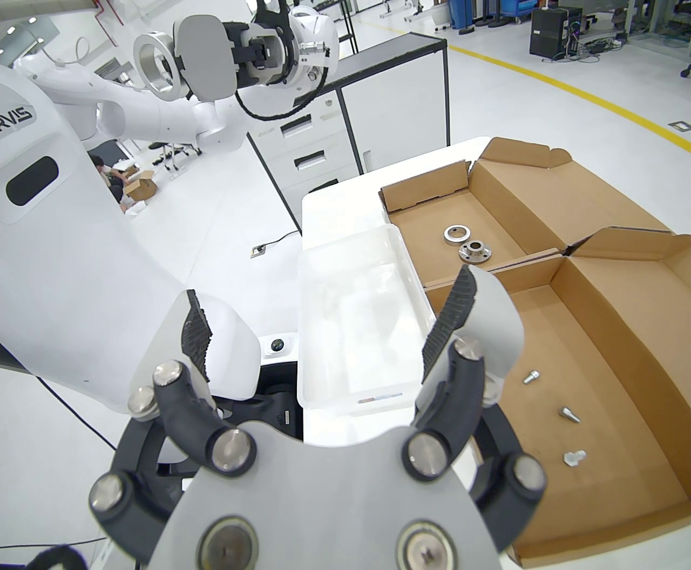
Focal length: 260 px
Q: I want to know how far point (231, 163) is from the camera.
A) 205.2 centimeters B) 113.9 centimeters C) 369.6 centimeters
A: C
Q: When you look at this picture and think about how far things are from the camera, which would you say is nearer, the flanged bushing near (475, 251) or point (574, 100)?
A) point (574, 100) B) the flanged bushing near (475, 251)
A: B
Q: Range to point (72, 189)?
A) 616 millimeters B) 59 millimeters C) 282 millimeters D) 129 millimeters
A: C
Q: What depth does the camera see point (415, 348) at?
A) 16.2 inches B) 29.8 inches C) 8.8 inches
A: A
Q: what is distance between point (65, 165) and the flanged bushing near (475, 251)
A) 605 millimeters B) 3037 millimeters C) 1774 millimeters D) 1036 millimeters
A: A
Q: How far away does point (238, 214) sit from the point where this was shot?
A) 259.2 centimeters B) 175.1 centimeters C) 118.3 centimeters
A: A
